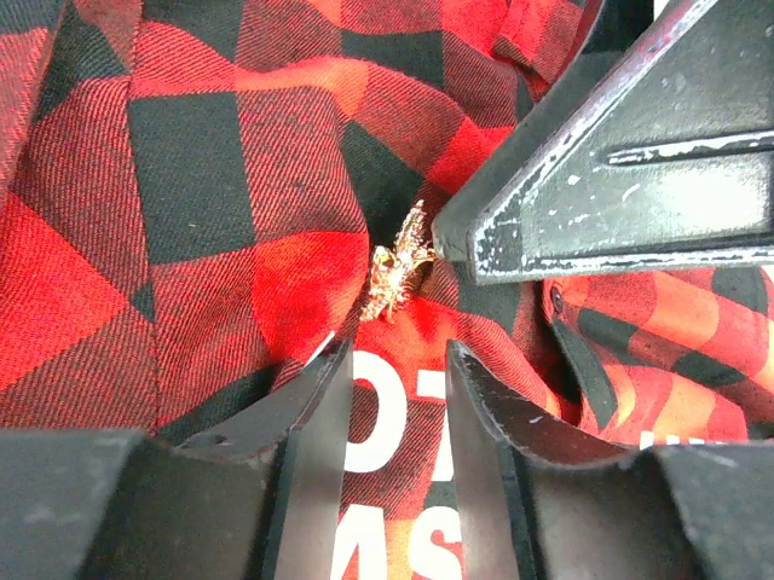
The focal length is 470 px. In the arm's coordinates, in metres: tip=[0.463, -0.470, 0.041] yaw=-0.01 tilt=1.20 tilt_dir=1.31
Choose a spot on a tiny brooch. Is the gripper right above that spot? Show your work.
Tiny brooch: pixel (393, 266)
Spot straight below the gripper: (376, 355)
Gap right in the image ≈ -0.001 m
Gap up in the image ≈ 0.027 m
Image right, in the arm's axes = (cos(yaw), sin(yaw)) = (cos(-0.01), sin(-0.01)) = (1.000, -0.010)
Image up, in the arm's axes = (-sin(yaw), cos(yaw)) = (0.010, 1.000)
Move = gap right * image right + gap up * image up = -0.001 * (1.000, -0.010) + 0.027 * (0.010, 1.000) = (-0.001, 0.027) m
Goal = tip + move = (0.463, -0.470) + (-0.001, 0.027) = (0.462, -0.443) m
Distance to move = sqrt((-0.001)^2 + 0.027^2) = 0.027 m
Lined up (within 0.02 m)? 0.027 >= 0.02, so no
